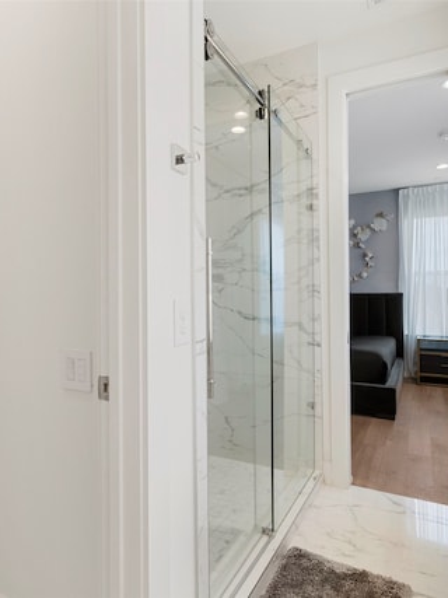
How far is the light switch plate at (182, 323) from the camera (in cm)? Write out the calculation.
Edge pixels: (180, 299), (181, 346)
True size: about 12.8 cm
Size in pixels = sqrt((181 - 180)^2 + (346 - 299)^2) = 47 px
Focal length: about 410 px
Depth = focal length * true size / size in pixels = 410 * 12.8 / 47 = 111.7 cm
